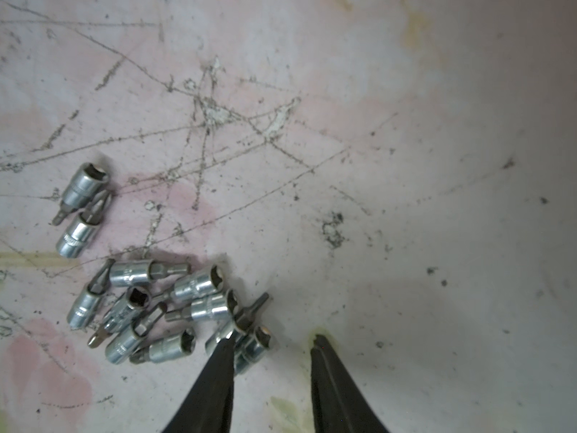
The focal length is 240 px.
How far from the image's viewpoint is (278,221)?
0.098 m

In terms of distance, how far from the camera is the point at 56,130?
10.0 centimetres

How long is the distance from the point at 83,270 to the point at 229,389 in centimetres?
8.8

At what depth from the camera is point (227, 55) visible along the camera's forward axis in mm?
90

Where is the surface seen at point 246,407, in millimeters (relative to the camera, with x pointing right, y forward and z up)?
(-20, 113, -83)

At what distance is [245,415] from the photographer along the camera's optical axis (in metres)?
0.114

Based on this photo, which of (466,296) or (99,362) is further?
(99,362)

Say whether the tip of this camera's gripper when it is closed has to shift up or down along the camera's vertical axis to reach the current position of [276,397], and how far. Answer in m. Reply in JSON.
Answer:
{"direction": "down", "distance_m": 0.027}

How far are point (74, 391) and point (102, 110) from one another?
136 millimetres

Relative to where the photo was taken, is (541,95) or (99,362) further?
(99,362)

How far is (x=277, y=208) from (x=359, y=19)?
2.69 inches

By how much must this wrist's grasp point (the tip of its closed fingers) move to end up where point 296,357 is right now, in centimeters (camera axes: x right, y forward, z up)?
(1.0, 1.1, -0.8)

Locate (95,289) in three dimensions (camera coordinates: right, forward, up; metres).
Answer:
(-0.086, 0.102, -0.030)

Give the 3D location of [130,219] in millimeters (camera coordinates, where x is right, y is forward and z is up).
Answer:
(-72, 104, -1)

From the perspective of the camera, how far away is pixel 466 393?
0.103 metres

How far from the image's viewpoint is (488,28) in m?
0.083

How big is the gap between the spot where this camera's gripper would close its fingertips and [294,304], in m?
0.018

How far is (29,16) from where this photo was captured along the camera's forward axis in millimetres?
93

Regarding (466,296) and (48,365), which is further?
(48,365)

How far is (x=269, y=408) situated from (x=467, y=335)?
8.7 cm

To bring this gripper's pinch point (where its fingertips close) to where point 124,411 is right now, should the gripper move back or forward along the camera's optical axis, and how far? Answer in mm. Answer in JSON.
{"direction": "forward", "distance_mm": 24}

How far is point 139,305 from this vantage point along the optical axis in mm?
100

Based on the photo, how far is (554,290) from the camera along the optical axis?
0.094 metres

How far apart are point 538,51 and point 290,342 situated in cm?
13.0

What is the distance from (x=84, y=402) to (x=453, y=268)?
187 millimetres
